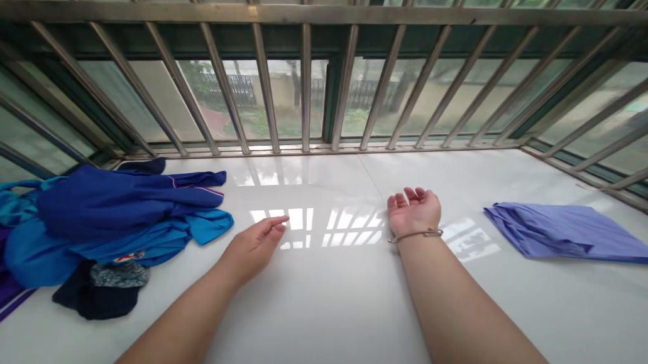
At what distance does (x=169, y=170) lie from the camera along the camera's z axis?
566mm

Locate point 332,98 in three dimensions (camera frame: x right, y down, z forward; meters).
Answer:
(0.023, -0.326, 0.583)

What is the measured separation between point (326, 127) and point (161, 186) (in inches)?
20.51

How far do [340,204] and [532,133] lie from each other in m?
0.846

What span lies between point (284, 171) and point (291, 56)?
0.454m

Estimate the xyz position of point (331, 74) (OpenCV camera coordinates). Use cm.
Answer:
(1.9, -38.7, 53.8)

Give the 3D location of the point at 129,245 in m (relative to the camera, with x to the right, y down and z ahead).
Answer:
(-0.326, 0.140, 0.299)

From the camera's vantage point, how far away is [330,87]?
0.565m

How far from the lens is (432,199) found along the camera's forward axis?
0.406m

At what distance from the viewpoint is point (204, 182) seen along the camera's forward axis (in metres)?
0.492

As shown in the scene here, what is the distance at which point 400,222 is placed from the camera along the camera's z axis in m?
0.388

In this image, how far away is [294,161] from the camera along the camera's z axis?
0.702 metres

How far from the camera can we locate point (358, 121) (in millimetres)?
4462

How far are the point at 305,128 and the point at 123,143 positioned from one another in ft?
1.990

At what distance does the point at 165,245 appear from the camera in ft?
1.113

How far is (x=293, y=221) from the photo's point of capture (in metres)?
1.139
